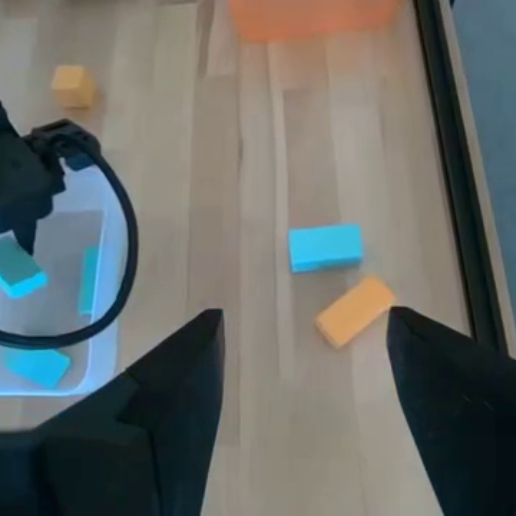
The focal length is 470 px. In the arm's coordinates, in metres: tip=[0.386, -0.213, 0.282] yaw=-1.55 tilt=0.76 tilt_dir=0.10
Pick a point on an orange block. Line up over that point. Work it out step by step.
Orange block: pixel (361, 306)
Spot straight below the gripper: (301, 418)
Offset right in the picture ≈ 0.052 m
Offset up in the picture ≈ 0.084 m
Picture right, in the arm's axes = (cos(yaw), sin(yaw)) = (cos(-1.55), sin(-1.55)) = (0.021, -1.000)
Picture up, in the arm's axes = (-sin(yaw), cos(yaw)) = (1.000, 0.021)
Move = offset right × picture right + offset up × picture up = 0.052 × (0.021, -1.000) + 0.084 × (1.000, 0.021) = (0.085, -0.050) m
Goal = tip + move = (0.386, -0.213) + (0.085, -0.050) = (0.471, -0.263) m
Distance to move = √(0.085² + (-0.050)²) = 0.099 m
Lined up before moving (within 0.02 m)? 0.099 ≥ 0.02, so no
